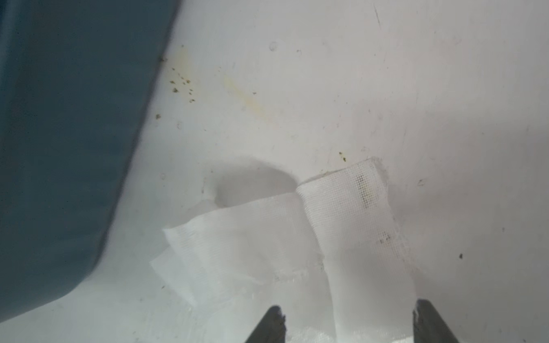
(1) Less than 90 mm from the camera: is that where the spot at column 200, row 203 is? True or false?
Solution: False
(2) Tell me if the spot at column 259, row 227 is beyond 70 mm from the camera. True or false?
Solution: True
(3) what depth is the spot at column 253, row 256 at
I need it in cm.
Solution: Looks like 13.9 cm.
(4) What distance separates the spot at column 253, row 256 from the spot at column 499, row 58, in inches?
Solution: That's roughly 5.4 in.
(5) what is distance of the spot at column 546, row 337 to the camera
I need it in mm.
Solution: Depth: 88 mm.
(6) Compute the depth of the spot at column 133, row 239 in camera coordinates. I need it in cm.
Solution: I'd say 18.2 cm.
